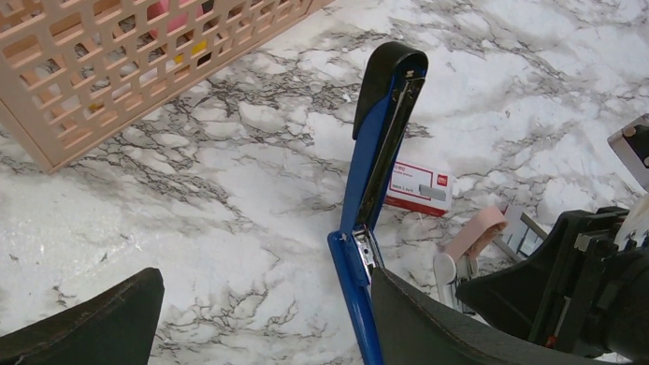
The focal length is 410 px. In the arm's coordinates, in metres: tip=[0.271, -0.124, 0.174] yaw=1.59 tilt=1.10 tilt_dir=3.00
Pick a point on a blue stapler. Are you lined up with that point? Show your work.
Blue stapler: at (396, 71)
Spot straight below the gripper: (207, 293)
Gap right in the image ~ 0.078 m
Gap up in the image ~ 0.112 m
Image right, in the arm's axes = (cos(yaw), sin(yaw)) = (cos(1.59), sin(1.59)) = (-0.019, 1.000)
Image up, in the arm's axes = (-sin(yaw), cos(yaw)) = (-1.000, -0.019)
Move = gap right * image right + gap up * image up = 0.078 * (-0.019, 1.000) + 0.112 * (-1.000, -0.019) = (-0.113, 0.076) m
Goal = tip + move = (0.271, -0.124) + (-0.113, 0.076) = (0.158, -0.048) m
Length of the move = sqrt((-0.113)**2 + 0.076**2) = 0.136 m
Lined up (within 0.02 m)? 0.136 >= 0.02, so no
